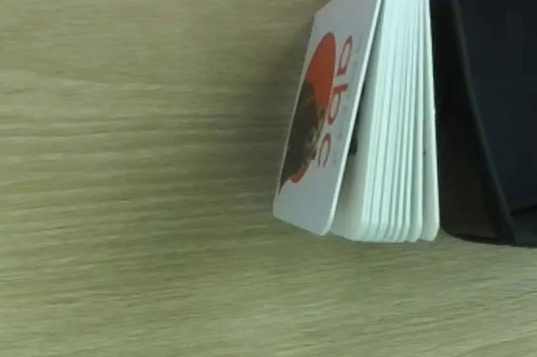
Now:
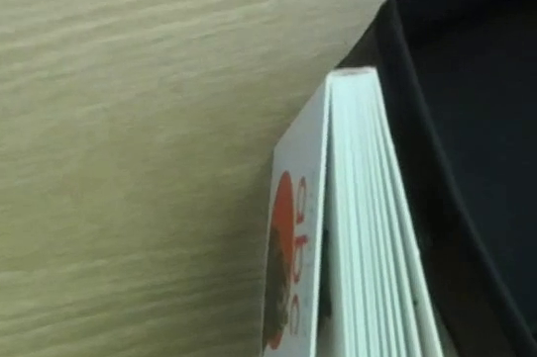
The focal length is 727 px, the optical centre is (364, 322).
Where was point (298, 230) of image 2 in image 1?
[338, 81]
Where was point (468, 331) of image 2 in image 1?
[455, 204]
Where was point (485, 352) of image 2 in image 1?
[466, 221]
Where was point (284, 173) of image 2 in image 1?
[327, 34]
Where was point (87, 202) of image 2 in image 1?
[149, 30]
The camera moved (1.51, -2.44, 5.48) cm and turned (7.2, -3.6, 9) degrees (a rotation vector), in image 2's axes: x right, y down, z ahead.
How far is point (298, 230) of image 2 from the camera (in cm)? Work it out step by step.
Same point in image 1: (338, 81)
Lens distortion: small
With the camera's turn undone = (338, 81) rotated by (-7.2, 3.6, -9) degrees = (355, 182)
Shift in x = 355 - 298 = 57 px
Pixels from centre = 355 - 364 = -9 px
Depth = (focal length × move right - pixels from centre × move ahead) / shift = (727 × 1.51 - (-9) × 5.48) / 57 = (1097.77 - (-49.32)) / 57 = 1147.09 / 57 = 20.1 cm
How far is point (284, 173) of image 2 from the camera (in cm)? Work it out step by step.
Same point in image 1: (327, 34)
Lens distortion: small
With the camera's turn undone = (327, 34) rotated by (-7.2, 3.6, -9) degrees = (337, 141)
Shift in x = 337 - 284 = 53 px
Pixels from centre = 337 - 364 = -27 px
Depth = (focal length × move right - pixels from centre × move ahead) / shift = (727 × 1.51 - (-27) × 5.48) / 53 = (1097.77 - (-147.96)) / 53 = 1245.73 / 53 = 23.5 cm
